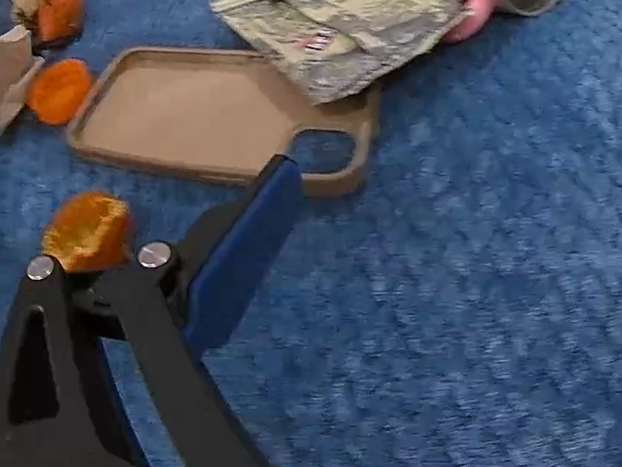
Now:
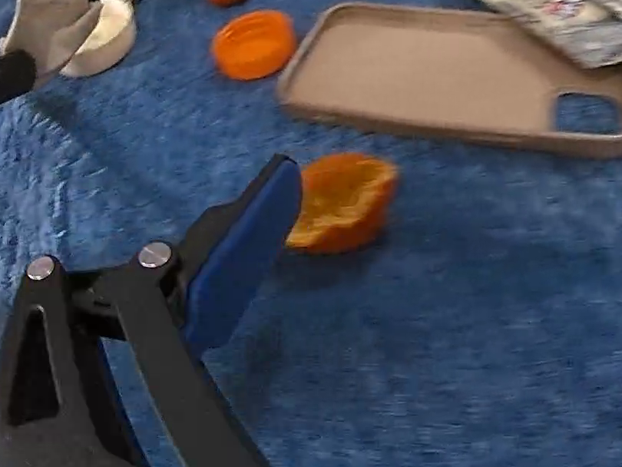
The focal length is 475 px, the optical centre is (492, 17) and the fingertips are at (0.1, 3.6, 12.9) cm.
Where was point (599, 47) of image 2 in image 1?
[332, 81]
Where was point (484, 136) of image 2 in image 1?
[218, 176]
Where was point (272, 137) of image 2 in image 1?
[64, 177]
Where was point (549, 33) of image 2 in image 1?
[288, 69]
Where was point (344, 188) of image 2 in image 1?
[88, 222]
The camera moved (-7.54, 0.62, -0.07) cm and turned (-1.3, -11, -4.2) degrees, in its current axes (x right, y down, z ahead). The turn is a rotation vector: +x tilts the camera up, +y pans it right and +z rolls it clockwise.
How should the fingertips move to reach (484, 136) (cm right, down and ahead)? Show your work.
Match in image 1: (218, 176)
Lens distortion: too large to triangulate
Estimated depth ≈ 17.2 cm
Right of the camera = (x − centre x) × depth / focal length = (484 − 492) × 17.2 / 475 = -0.3 cm
Down from the camera = (y − centre y) × depth / focal length = (136 − 17) × 17.2 / 475 = 4.3 cm
Offset = (right, down, depth) − fingertips = (-0.3, 4.3, 17.2) − (0.1, 3.6, 12.9) = (-0.4, 0.7, 4.3) cm
Is that point where the fingertips would close? no
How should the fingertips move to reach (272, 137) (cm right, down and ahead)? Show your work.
Match in image 1: (64, 177)
Lens distortion: too large to triangulate
Estimated depth ≈ 17.0 cm
Right of the camera ≈ -8.8 cm
Down from the camera ≈ 4.8 cm
Offset = (right, down, depth) − fingertips = (-8.8, 4.8, 17.0) − (0.1, 3.6, 12.9) = (-8.9, 1.2, 4.1) cm
Is that point where the fingertips would close? no
